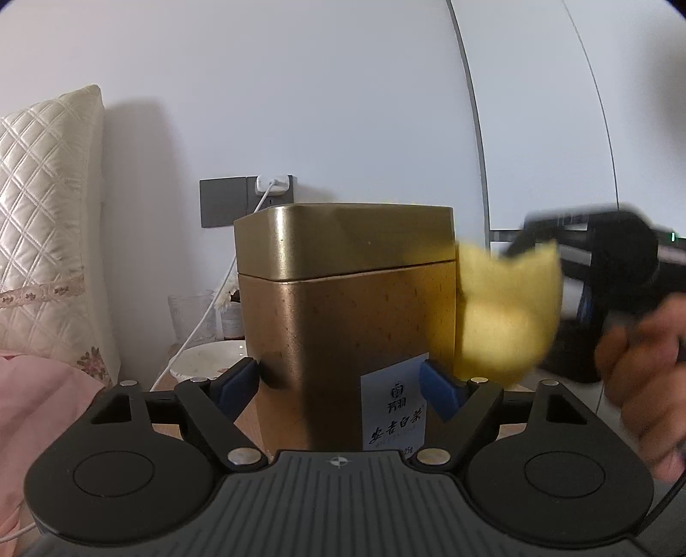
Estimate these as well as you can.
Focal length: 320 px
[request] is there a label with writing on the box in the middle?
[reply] yes
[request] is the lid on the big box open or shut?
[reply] shut
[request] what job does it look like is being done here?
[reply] wiping down a metal tin
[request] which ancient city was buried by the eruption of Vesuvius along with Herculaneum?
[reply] Pompeii was buried in the eruption of 79 AD.
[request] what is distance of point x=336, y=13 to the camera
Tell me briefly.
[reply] Around 52.8 cm.
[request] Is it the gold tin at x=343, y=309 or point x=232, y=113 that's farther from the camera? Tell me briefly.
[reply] I think point x=232, y=113.
